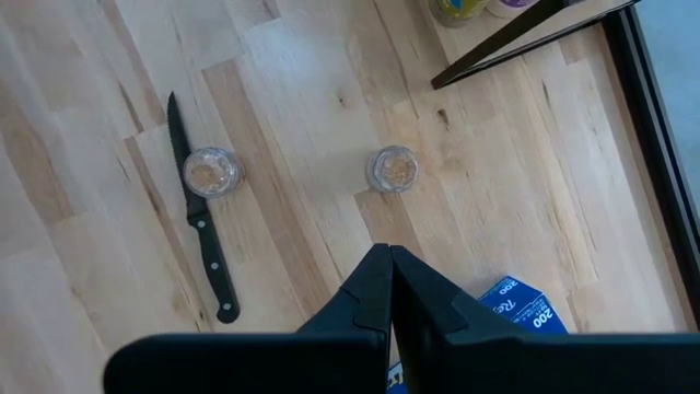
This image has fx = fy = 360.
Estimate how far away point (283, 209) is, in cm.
33.6
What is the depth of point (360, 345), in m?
0.034
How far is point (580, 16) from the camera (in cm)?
32.1
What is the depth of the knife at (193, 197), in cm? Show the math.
Actual size ≈ 20.1 cm
Edge pixels: (167, 109), (231, 322)
Apparent size = √((231 − 167)² + (322 − 109)²) = 222 px
Distance from the camera = focal length × actual size ÷ apparent size = 360 × 20.1 ÷ 222 = 32.6 cm
